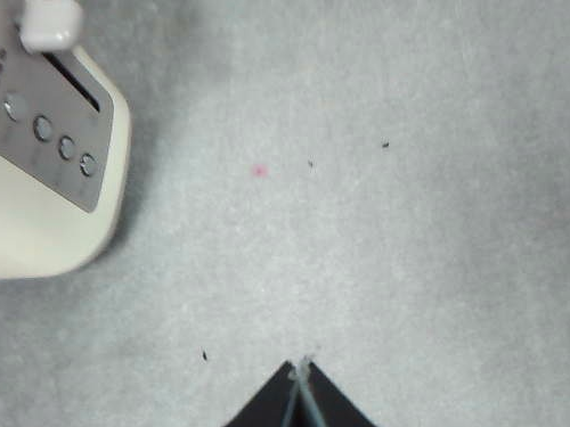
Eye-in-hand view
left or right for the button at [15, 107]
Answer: Left
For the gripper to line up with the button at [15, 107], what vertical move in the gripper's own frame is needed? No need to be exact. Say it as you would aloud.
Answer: Six centimetres up
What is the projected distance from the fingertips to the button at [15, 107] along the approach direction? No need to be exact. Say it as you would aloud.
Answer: Fifteen centimetres
